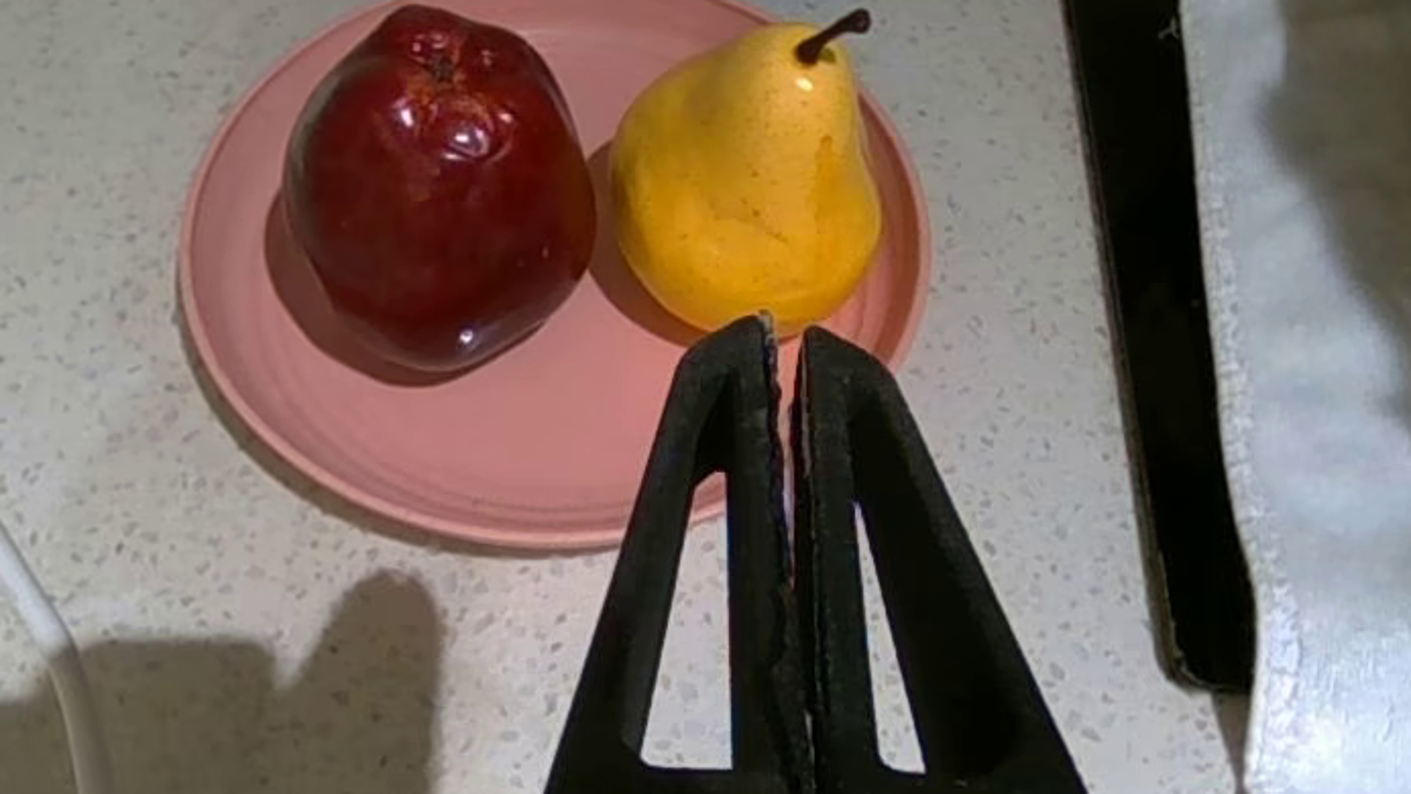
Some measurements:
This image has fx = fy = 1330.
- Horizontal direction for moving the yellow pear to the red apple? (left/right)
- Left.
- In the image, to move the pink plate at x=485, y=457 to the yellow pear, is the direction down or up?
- Up.
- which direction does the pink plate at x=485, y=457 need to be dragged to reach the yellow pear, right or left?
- Right.
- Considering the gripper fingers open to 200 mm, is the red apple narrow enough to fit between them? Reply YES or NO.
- YES.
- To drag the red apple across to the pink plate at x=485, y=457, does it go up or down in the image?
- Down.
